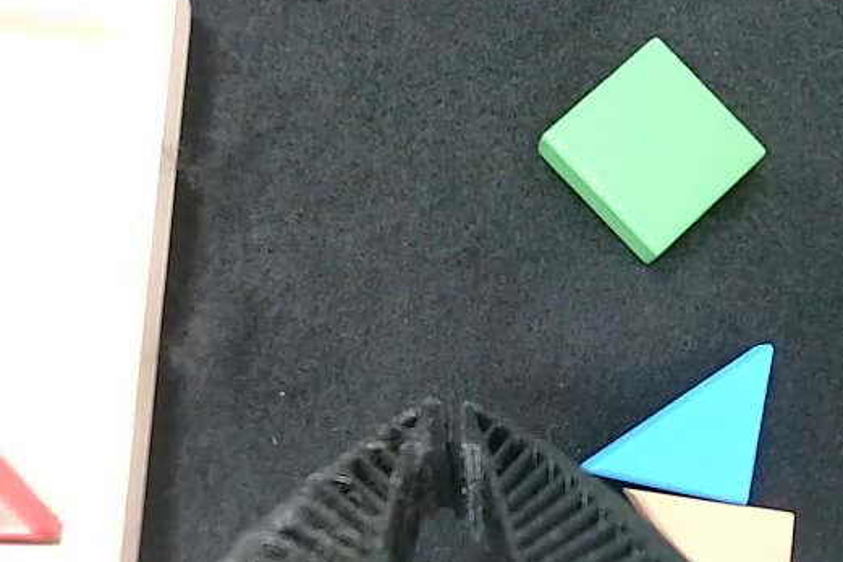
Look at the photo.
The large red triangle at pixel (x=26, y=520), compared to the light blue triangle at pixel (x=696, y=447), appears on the left side in the image.
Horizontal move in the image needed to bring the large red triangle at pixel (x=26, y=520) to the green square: right.
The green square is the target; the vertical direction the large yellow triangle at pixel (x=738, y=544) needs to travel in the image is up.
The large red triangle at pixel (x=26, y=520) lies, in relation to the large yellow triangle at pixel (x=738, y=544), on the left side of it in the image.
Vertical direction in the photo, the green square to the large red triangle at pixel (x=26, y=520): down.
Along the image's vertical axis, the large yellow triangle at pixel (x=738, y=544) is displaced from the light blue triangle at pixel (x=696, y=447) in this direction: down.
